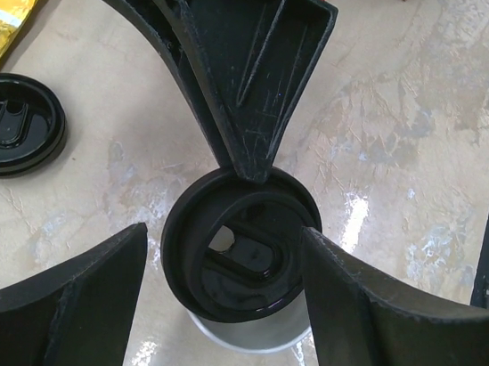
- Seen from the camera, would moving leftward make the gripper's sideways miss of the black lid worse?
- no
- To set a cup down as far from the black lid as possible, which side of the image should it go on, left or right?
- right
